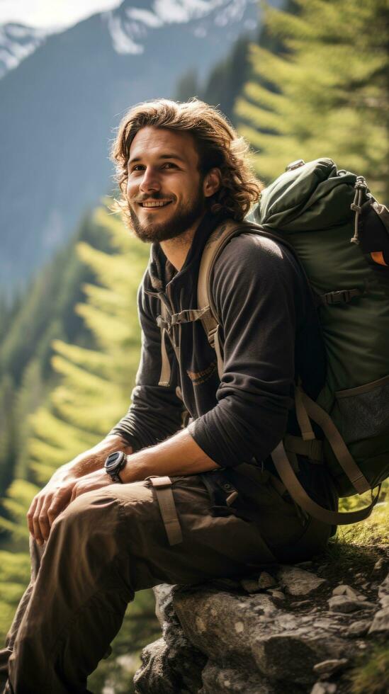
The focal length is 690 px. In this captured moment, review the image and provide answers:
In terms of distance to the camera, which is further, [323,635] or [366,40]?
[366,40]

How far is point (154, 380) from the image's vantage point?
3.19 m

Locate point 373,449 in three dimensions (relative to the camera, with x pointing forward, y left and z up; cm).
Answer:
(248, -64, -37)

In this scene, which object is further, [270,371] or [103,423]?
[103,423]

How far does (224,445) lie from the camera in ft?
7.71

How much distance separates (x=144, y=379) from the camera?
10.5 ft

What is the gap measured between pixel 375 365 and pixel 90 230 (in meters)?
51.7

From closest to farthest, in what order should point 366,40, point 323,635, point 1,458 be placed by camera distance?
point 323,635 < point 366,40 < point 1,458

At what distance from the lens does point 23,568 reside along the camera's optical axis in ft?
48.2

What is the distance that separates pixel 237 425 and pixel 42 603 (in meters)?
0.85

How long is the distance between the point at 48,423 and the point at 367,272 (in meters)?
13.9

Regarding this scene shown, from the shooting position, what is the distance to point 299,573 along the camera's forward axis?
2.51 meters

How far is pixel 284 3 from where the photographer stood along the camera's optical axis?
37.4 meters

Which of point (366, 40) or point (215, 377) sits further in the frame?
point (366, 40)

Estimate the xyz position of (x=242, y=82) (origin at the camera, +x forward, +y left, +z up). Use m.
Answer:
(42.81, -2.99, 16.41)

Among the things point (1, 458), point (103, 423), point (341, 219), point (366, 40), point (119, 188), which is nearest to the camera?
point (341, 219)

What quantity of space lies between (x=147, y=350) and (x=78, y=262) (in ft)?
177

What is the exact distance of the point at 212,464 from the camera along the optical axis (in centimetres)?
240

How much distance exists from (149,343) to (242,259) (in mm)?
882

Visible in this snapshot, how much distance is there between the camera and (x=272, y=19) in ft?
39.6

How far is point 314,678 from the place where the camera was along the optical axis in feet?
6.79

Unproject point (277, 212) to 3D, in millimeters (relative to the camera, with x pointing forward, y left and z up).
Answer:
(2617, -314, 509)

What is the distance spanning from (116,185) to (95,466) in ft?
4.74
